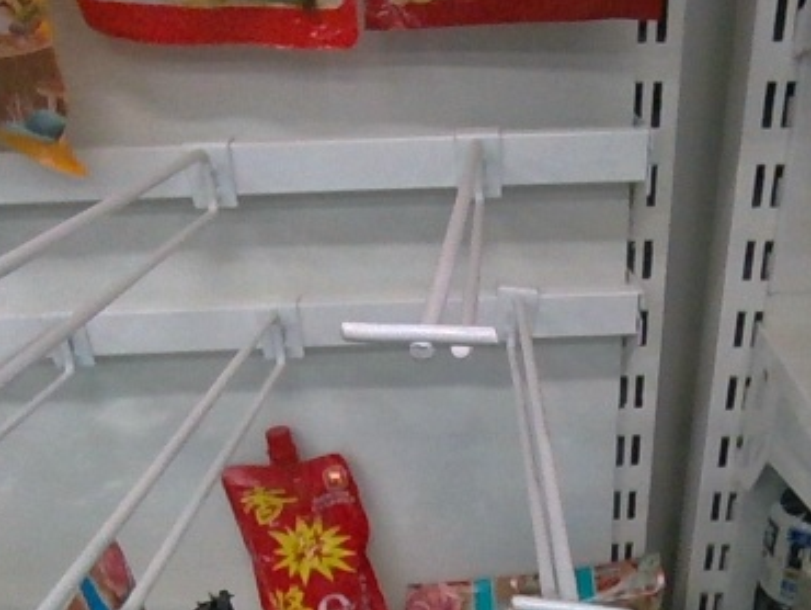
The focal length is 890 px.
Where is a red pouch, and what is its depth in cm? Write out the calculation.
Location: (301, 514)
Edge pixels: (250, 555), (365, 518)
Size in pixels = √((365 - 250)² + (555 - 518)²) = 121 px
Actual size ≈ 8.8 cm
Depth = focal length × actual size / size in pixels = 890 × 8.8 / 121 = 64.7 cm
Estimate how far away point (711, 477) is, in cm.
66.3
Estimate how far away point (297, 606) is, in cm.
65.3
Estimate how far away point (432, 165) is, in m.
0.50
